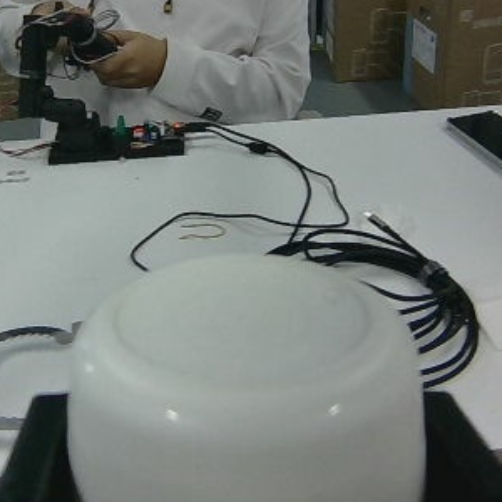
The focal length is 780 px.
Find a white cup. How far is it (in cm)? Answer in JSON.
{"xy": [243, 407], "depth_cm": 10.6}
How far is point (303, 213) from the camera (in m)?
0.94
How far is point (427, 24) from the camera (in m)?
2.65
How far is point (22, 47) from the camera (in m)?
1.14
